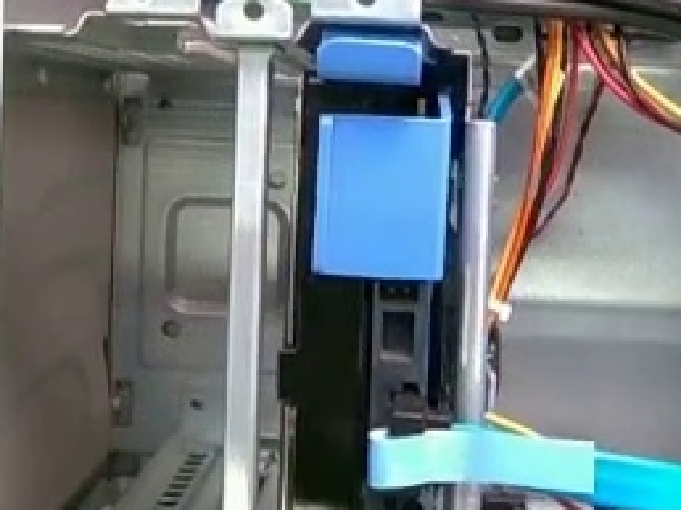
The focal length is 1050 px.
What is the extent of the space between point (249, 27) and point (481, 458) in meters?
0.08

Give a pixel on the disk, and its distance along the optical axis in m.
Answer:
[376,196], 0.167 m

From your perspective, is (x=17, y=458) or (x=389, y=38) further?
(x=17, y=458)

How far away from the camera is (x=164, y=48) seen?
20.9 cm

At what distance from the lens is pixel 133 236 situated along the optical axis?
1.075 feet

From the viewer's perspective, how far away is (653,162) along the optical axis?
0.32 m

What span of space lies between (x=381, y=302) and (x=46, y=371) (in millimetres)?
118

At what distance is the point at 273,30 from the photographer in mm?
165

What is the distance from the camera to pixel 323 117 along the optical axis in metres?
0.17

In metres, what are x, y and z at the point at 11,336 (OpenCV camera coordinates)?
(-0.073, 0.018, 0.236)

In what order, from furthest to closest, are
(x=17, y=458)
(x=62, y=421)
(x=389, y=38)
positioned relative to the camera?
(x=62, y=421) > (x=17, y=458) > (x=389, y=38)

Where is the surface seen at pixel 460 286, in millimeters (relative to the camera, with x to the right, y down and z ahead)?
(20, 5, 179)

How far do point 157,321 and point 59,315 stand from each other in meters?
0.06

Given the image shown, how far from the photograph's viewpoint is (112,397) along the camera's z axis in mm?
321

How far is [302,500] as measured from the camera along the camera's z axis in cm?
17.9

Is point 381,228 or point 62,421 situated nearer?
point 381,228

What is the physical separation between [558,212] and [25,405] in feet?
0.55

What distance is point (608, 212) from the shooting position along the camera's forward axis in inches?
12.67
